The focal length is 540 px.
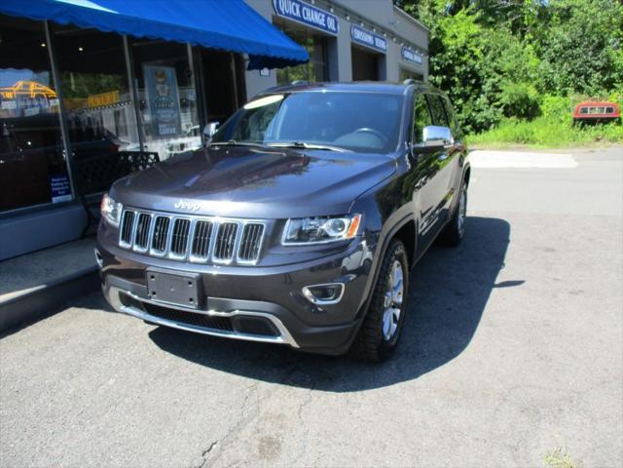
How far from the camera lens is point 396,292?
3645mm

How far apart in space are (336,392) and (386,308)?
2.04 feet

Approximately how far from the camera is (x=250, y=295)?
113 inches

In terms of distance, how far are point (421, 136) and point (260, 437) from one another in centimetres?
271

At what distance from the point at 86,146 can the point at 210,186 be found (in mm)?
4446

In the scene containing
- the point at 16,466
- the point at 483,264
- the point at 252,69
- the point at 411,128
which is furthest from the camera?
the point at 252,69

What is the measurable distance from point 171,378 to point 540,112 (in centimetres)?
2317

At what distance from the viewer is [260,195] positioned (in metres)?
3.03

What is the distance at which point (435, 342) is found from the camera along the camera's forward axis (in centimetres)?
390

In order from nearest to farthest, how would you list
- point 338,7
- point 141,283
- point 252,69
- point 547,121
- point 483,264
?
point 141,283, point 483,264, point 252,69, point 338,7, point 547,121

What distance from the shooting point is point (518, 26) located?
3030 centimetres

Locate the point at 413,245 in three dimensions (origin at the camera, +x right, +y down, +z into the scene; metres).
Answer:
(0.76, 0.08, 4.06)

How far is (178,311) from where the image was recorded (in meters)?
3.13

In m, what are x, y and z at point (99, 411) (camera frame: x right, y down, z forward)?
(-1.20, 1.01, 3.06)

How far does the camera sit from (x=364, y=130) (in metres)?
4.21

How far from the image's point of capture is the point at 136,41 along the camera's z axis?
316 inches

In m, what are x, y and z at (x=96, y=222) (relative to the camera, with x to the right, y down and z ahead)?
(-2.46, -0.13, 6.18)

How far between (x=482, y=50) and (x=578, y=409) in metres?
23.7

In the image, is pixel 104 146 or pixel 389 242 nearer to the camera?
pixel 389 242

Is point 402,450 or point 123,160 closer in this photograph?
point 402,450

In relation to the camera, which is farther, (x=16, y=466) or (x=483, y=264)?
(x=483, y=264)

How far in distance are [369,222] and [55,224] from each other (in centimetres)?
419

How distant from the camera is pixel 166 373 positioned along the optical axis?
3.46 metres
